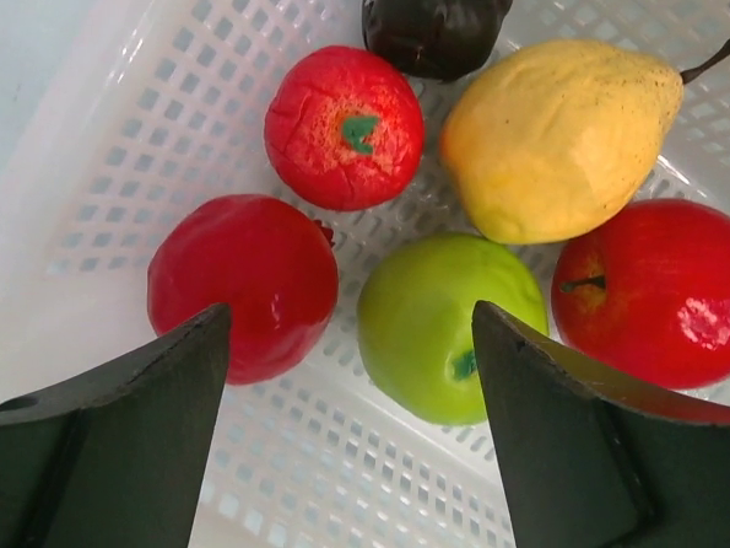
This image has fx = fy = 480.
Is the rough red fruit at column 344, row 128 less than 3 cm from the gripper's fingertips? no
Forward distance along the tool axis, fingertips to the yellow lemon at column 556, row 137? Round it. approximately 0.05 m
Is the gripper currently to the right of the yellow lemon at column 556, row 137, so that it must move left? no
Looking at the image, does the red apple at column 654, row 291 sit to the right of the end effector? yes
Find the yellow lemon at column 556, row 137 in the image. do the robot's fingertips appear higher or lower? lower
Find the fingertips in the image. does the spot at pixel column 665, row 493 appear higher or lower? lower
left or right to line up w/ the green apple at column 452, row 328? right
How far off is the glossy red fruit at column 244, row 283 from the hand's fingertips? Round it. approximately 0.04 m
